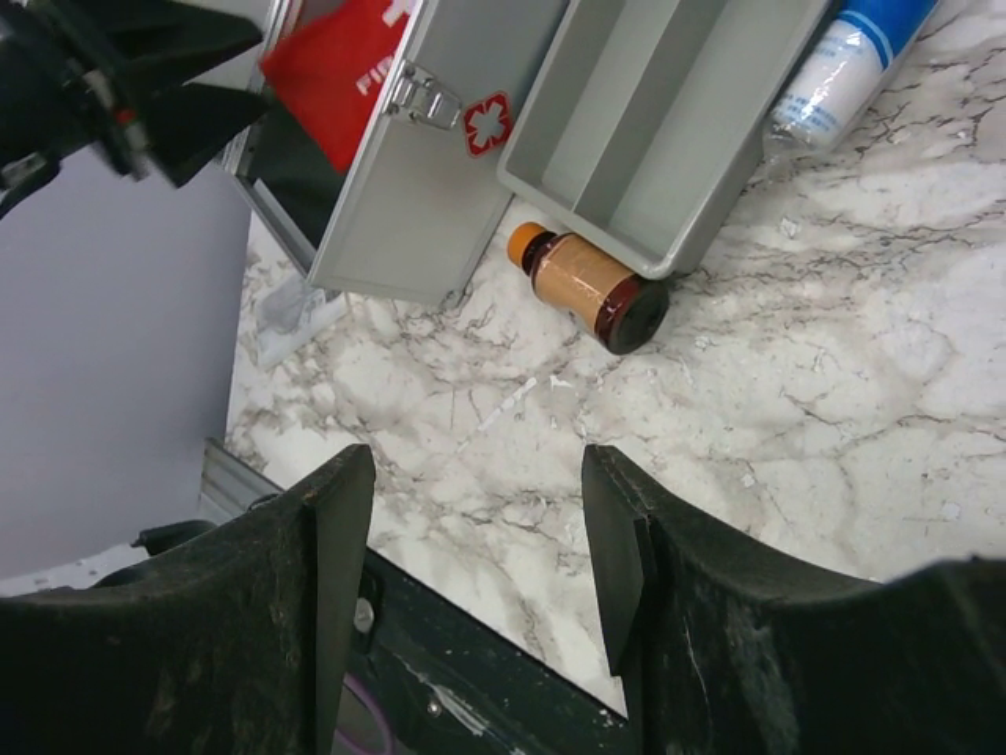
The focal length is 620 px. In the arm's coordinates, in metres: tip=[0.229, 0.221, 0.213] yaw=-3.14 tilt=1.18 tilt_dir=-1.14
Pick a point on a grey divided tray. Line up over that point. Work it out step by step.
Grey divided tray: pixel (634, 145)
Spot straight below the gripper: (784, 452)
Gap right in the picture ≈ -0.062 m
Gap up in the picture ≈ 0.168 m
Picture right, in the arm's axes = (cos(yaw), sin(yaw)) = (cos(-3.14), sin(-3.14)) = (-1.000, -0.002)
Picture up, in the arm's axes = (-sin(yaw), cos(yaw)) = (0.002, -1.000)
Move = gap right × picture right + gap up × picture up = -0.062 × (-1.000, -0.002) + 0.168 × (0.002, -1.000) = (0.062, -0.168) m
New position = tip + move = (0.229, 0.221) + (0.062, -0.168) = (0.291, 0.053) m
Distance to move = √(0.062² + (-0.168)²) = 0.179 m
Lined up before the move (within 0.02 m)? 0.179 ≥ 0.02, so no
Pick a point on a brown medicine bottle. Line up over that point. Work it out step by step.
Brown medicine bottle: pixel (620, 305)
Spot straight below the gripper: (784, 452)
Gap right in the picture ≈ -0.059 m
Gap up in the picture ≈ 0.073 m
Picture right, in the arm's axes = (cos(yaw), sin(yaw)) = (cos(-3.14), sin(-3.14)) = (-1.000, -0.002)
Picture up, in the arm's axes = (-sin(yaw), cos(yaw)) = (0.002, -1.000)
Move = gap right × picture right + gap up × picture up = -0.059 × (-1.000, -0.002) + 0.073 × (0.002, -1.000) = (0.059, -0.073) m
New position = tip + move = (0.229, 0.221) + (0.059, -0.073) = (0.288, 0.148) m
Distance to move = √(0.059² + (-0.073)²) = 0.094 m
Lined up before the move (within 0.02 m)? 0.094 ≥ 0.02, so no
